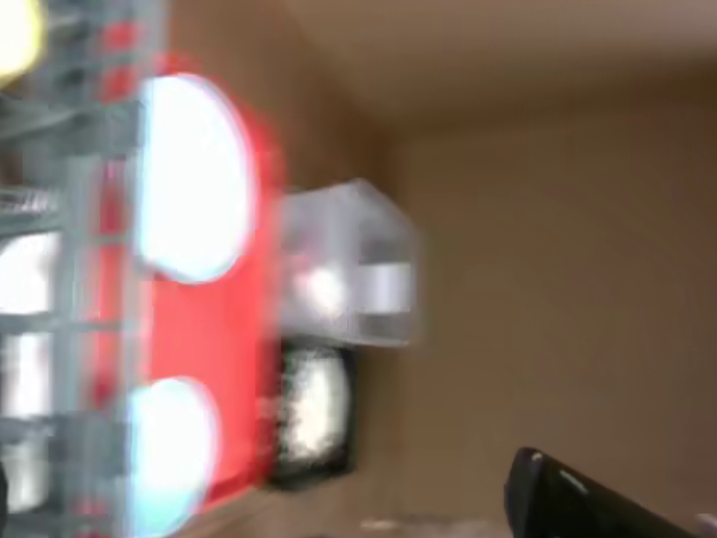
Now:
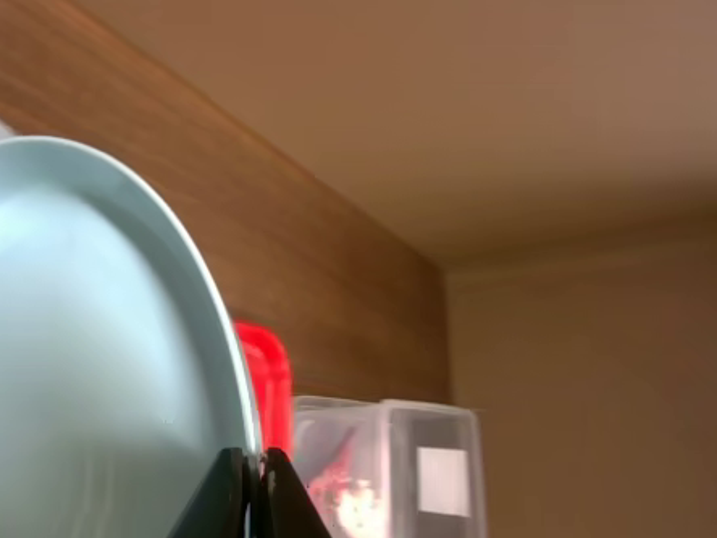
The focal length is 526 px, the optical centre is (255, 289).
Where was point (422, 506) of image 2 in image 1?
[368, 310]
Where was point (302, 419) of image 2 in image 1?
[290, 201]
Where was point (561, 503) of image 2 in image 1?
[474, 332]
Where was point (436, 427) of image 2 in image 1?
[388, 246]
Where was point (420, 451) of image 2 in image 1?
[371, 269]
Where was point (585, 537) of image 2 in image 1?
[488, 356]
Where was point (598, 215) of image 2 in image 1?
[533, 91]
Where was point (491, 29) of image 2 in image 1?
out of view
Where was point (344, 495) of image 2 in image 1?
[314, 271]
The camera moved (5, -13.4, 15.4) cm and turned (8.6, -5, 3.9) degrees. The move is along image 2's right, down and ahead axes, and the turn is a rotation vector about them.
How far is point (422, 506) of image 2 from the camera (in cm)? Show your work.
Same point in image 1: (368, 310)
Lens distortion: small
Corrected for the turn = (368, 310) rotated by (-8.6, 5, -3.9) degrees = (423, 382)
Parallax in y = 382 - 506 = -124 px
Pixels from centre = 382 - 289 = 93 px
Depth = (focal length * move down - pixels from centre * move ahead) / parallax = (526 * (-13.4) - 93 * 15.4) / (-124) = (-7048.4 - 1432.2) / (-124) = -8480.6 / (-124) = 68.4 cm
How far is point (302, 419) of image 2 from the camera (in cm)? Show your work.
Same point in image 1: (290, 201)
Lens distortion: small
Corrected for the turn = (290, 201) rotated by (-8.6, 5, -3.9) degrees = (332, 277)
Parallax in y = 277 - 419 = -142 px
Pixels from centre = 277 - 289 = -12 px
Depth = (focal length * move down - pixels from centre * move ahead) / parallax = (526 * (-13.4) - (-12) * 15.4) / (-142) = (-7048.4 - (-184.8)) / (-142) = -6863.6 / (-142) = 48.3 cm
